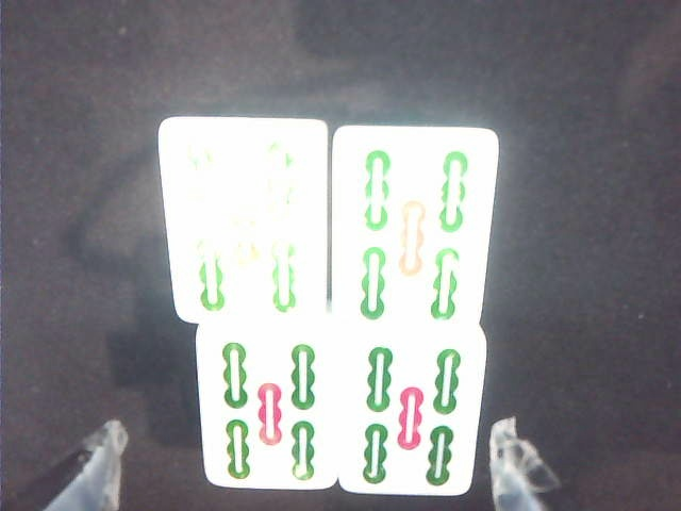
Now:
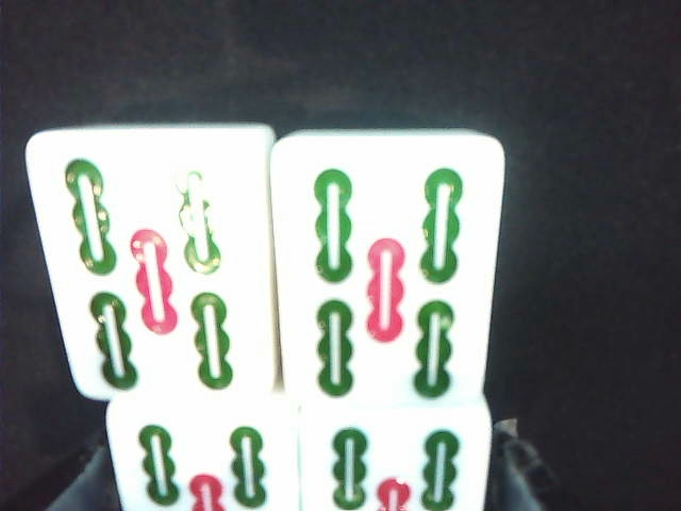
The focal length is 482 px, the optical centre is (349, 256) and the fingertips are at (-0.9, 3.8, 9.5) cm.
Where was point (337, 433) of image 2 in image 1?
[371, 350]
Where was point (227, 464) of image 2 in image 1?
[287, 374]
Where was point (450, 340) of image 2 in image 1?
[456, 277]
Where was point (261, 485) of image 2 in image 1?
[311, 392]
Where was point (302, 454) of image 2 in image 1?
[344, 366]
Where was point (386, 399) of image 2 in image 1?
[409, 322]
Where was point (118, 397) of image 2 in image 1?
[208, 319]
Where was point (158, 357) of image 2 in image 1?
[243, 286]
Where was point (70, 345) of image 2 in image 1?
[176, 278]
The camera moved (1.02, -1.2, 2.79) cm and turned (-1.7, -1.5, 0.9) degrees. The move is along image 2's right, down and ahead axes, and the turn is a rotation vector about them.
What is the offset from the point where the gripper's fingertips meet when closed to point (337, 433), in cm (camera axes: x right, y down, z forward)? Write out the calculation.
Match in image 1: (371, 350)
Lens distortion: small
Corrected for the turn = (371, 350) rotated by (1.7, 1.5, -0.9) degrees = (385, 335)
Disparity in y = 335 - 433 = -98 px
Pixels from centre = 335 - 256 = 79 px
Depth = (focal length * move down - pixels from centre * move ahead) / disparity = (482 * (-1.2) - 79 * 2.79) / (-98) = (-578.4 - 220.41) / (-98) = -798.81 / (-98) = 8.2 cm
Right of the camera = (x - centre x) * depth / focal length = (337 - 349) * 8.2 / 482 = -0.2 cm
Down from the camera = (y - centre y) * depth / focal length = (433 - 256) * 8.2 / 482 = 3.0 cm
From the fingertips = (right, down, depth) - fingertips = (-0.2, 3.0, 8.2) - (-0.9, 3.8, 9.5) = (0.7, -0.8, -1.3) cm
Would closing now pinch that exact spot? maybe
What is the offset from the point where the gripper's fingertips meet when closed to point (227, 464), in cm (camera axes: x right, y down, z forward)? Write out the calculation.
Match in image 1: (287, 374)
Lens distortion: small
Corrected for the turn = (287, 374) rotated by (1.7, 1.5, -0.9) degrees = (302, 359)
Disparity in y = 359 - 464 = -105 px
Pixels from centre = 359 - 256 = 103 px
Depth = (focal length * move down - pixels from centre * move ahead) / disparity = (482 * (-1.2) - 103 * 2.79) / (-105) = (-578.4 - 287.37) / (-105) = -865.77 / (-105) = 8.2 cm
Right of the camera = (x - centre x) * depth / focal length = (227 - 349) * 8.2 / 482 = -2.1 cm
Down from the camera = (y - centre y) * depth / focal length = (464 - 256) * 8.2 / 482 = 3.5 cm
From the fingertips = (right, down, depth) - fingertips = (-2.1, 3.5, 8.2) - (-0.9, 3.8, 9.5) = (-1.2, -0.3, -1.3) cm
Would closing now pinch that exact spot? yes
